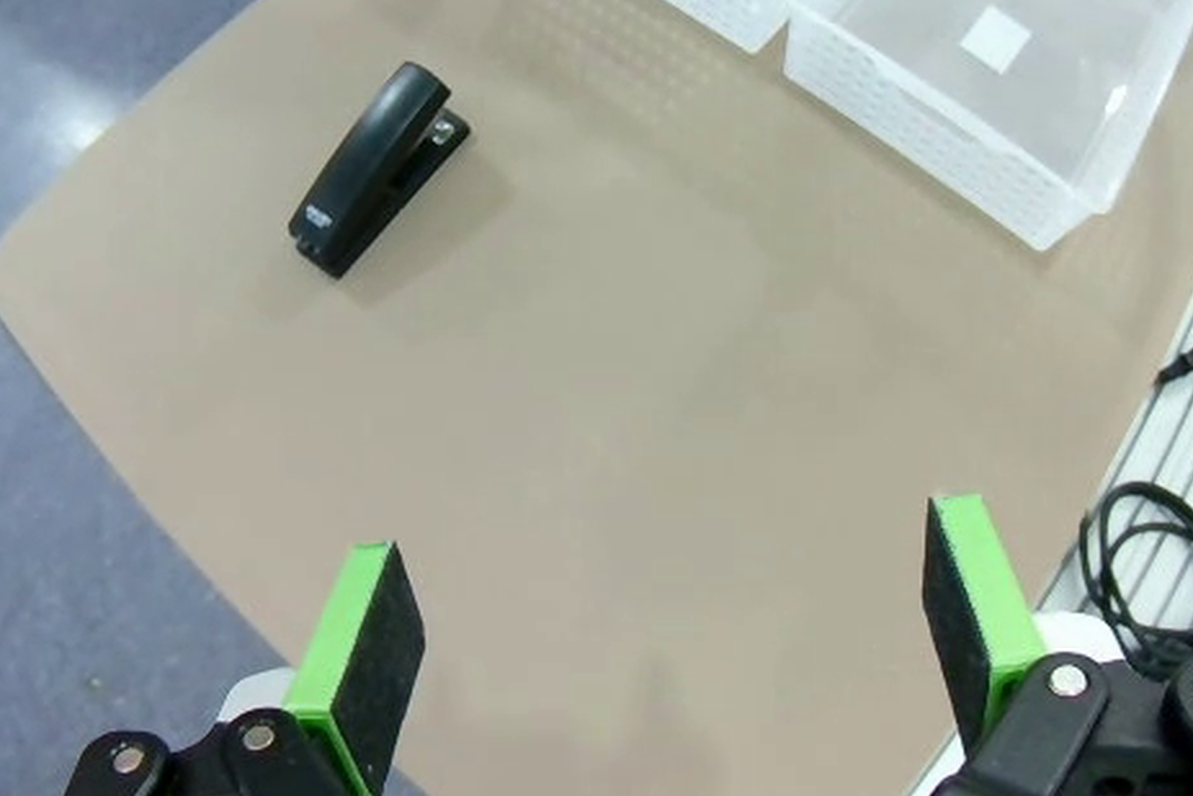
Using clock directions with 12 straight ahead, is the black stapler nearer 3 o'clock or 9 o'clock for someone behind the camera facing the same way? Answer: 9 o'clock
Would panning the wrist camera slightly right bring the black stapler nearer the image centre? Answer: no
